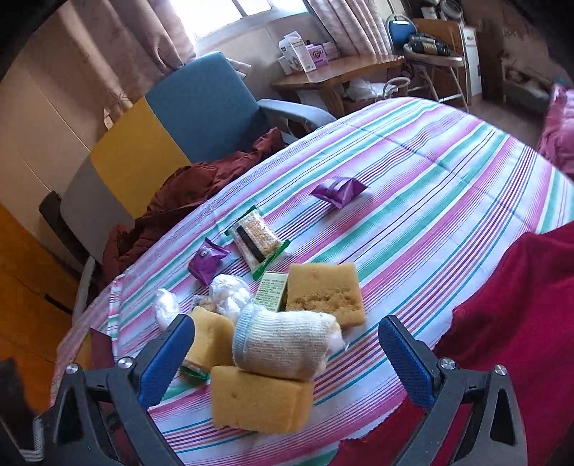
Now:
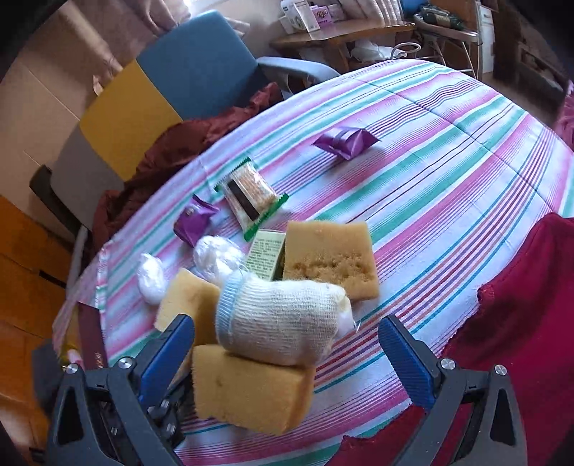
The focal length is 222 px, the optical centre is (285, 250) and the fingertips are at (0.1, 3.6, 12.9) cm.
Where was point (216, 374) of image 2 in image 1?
[231, 389]
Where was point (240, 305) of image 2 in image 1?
[253, 330]
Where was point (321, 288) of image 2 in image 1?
[316, 316]
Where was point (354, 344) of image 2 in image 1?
[346, 363]
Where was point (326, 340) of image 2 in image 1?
[320, 356]
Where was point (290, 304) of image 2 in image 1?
[292, 328]
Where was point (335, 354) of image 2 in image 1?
[330, 372]
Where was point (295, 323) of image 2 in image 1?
[296, 342]
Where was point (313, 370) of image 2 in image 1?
[311, 383]
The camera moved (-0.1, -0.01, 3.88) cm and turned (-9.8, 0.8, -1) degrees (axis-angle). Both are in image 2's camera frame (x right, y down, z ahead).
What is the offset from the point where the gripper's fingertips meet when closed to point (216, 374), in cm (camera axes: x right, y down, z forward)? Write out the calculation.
Same point in image 1: (231, 389)
Lens distortion: too large to triangulate
Estimated depth: about 12.4 cm
Right of the camera: about -4.6 cm
Down from the camera: about 8.2 cm
From the fingertips = (right, down, depth) - fingertips = (-4.6, 8.2, 12.4) - (0.1, 3.6, 12.9) = (-4.7, 4.6, -0.5) cm
Between the fingers? no
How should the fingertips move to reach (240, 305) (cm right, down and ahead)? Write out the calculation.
Same point in image 1: (253, 330)
Lens distortion: too large to triangulate
Estimated depth: about 11.9 cm
Right of the camera: about -2.5 cm
Down from the camera: about 3.1 cm
From the fingertips = (right, down, depth) - fingertips = (-2.5, 3.1, 11.9) - (0.1, 3.6, 12.9) = (-2.6, -0.5, -1.0) cm
Between the fingers? maybe
